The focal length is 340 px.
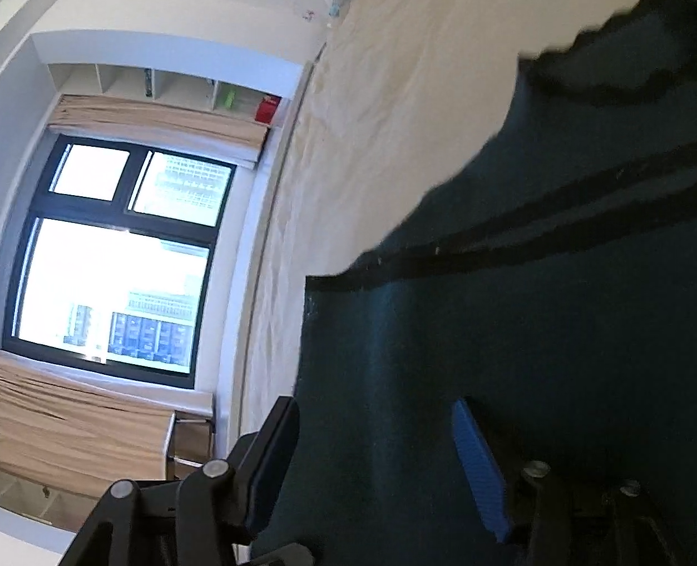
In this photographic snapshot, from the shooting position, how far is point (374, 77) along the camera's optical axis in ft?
1.101

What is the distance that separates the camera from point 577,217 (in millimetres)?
95

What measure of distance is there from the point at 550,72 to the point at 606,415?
0.146 m

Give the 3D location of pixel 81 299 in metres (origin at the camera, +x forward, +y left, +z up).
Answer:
(1.754, 1.777, -0.065)

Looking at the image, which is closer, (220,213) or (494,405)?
(494,405)

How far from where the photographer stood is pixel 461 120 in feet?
0.583

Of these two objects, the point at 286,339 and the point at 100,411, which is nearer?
the point at 286,339

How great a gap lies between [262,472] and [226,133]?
2.273 metres

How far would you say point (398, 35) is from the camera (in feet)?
1.004

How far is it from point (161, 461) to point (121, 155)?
6.642 ft

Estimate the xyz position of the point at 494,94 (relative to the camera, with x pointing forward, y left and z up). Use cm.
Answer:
(15.4, -7.7, 10.5)

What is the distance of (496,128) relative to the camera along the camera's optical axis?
0.486 ft

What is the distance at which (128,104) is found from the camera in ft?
5.491

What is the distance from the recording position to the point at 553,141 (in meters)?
0.108

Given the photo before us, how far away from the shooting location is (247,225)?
2104 mm

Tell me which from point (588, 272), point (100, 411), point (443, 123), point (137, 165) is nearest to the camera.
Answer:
point (588, 272)

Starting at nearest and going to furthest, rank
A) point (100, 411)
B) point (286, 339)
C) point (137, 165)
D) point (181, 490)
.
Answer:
point (181, 490) < point (286, 339) < point (100, 411) < point (137, 165)

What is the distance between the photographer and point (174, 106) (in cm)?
180.2

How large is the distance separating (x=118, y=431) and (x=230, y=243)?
138.5 centimetres

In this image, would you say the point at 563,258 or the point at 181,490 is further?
the point at 563,258

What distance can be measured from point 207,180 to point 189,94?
2.093 ft

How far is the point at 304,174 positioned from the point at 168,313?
6.237 feet

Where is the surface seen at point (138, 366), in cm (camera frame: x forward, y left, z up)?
(186.1, 137.1, -50.1)
